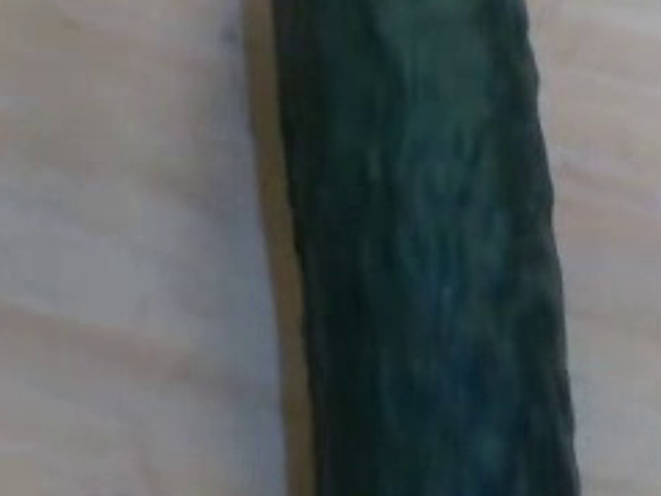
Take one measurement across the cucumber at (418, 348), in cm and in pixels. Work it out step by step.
True size: about 3.8 cm
Edges: (304, 359), (564, 336)
Apparent size = sqrt((564 - 304)^2 + (359 - 336)^2) = 261 px
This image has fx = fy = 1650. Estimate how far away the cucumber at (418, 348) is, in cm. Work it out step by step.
Depth = focal length * true size / apparent size = 1650 * 3.8 / 261 = 24.0 cm
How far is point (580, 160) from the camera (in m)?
0.282
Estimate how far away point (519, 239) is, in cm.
23.4
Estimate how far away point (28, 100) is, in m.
0.285
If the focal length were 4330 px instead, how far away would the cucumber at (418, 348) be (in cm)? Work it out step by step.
Depth = focal length * true size / apparent size = 4330 * 3.8 / 261 = 63.0 cm
